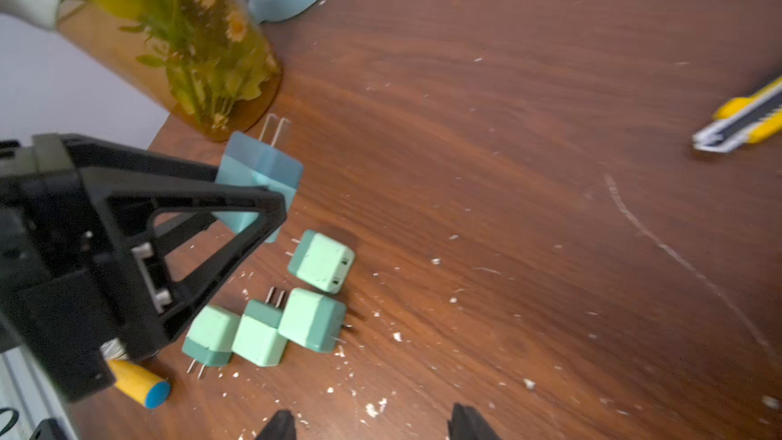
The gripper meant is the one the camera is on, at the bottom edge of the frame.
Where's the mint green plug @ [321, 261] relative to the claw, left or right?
Left
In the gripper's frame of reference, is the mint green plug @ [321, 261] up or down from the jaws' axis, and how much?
3.9 centimetres down
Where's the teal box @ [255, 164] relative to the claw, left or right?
Left
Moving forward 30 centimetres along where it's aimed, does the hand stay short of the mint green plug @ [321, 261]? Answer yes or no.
No
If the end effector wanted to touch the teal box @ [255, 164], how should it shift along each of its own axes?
5.8 centimetres left, 5.6 centimetres up, 10.1 centimetres forward
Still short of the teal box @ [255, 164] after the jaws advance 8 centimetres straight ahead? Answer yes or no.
Yes
